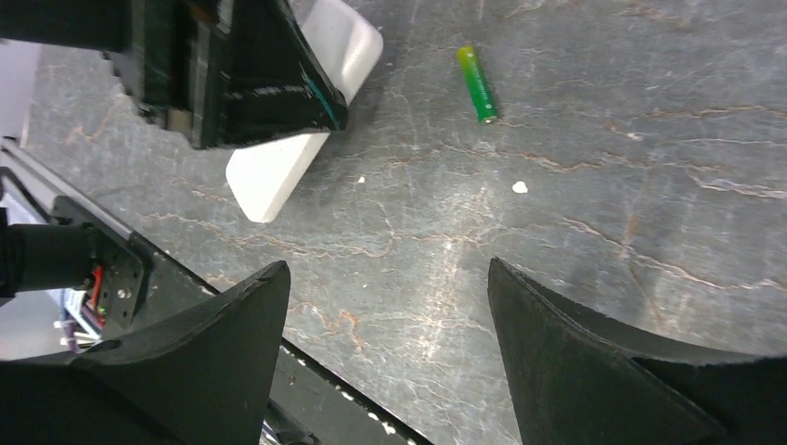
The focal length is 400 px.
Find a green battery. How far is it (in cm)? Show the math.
Position in the image: (466, 55)
Opposite edges: (463, 46), (490, 122)
Apparent span = √((490 - 463)² + (122 - 46)²) = 81 px
True span ≈ 4.5 cm
Depth = focal length × true span / apparent span = 400 × 4.5 / 81 = 22.2 cm
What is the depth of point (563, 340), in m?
0.08
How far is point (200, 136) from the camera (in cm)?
15.7
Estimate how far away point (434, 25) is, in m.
0.23
